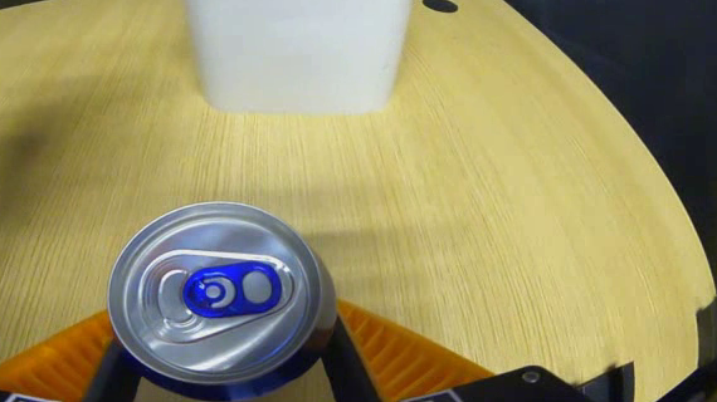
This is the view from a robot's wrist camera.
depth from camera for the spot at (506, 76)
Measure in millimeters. The distance from the camera to the spot at (506, 76) is 430 millimeters.
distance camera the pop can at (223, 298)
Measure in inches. The pop can at (223, 298) lies at roughly 4.0 inches from the camera.
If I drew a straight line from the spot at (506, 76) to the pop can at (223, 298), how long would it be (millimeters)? The spot at (506, 76) and the pop can at (223, 298) are 434 millimeters apart.
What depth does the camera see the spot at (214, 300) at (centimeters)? The spot at (214, 300) lies at roughly 10.0 centimeters from the camera.
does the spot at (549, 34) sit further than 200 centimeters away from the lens No.
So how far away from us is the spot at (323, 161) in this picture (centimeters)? Along the camera's viewing axis, the spot at (323, 161) is 32.0 centimeters out.
